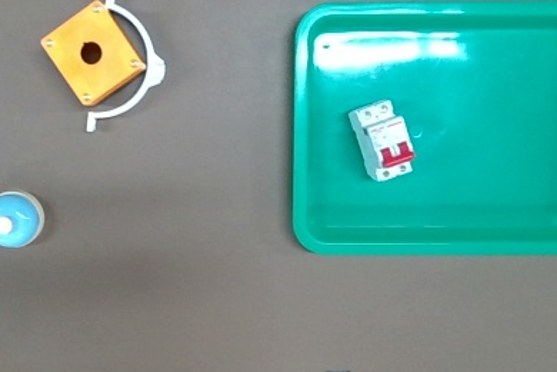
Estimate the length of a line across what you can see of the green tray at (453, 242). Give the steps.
Actual size ~ 26.4 cm
Opposite edges: (457, 2), (457, 255)
Size in pixels = 255 - 2 = 253 px
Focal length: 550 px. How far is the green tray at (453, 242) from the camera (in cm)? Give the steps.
Distance from the camera = focal length * actual size / size in pixels = 550 * 26.4 / 253 = 57.4 cm
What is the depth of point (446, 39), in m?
0.59
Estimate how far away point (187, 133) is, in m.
0.61
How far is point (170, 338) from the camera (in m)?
0.64
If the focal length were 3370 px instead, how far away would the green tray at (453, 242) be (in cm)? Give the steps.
Distance from the camera = focal length * actual size / size in pixels = 3370 * 26.4 / 253 = 351.7 cm
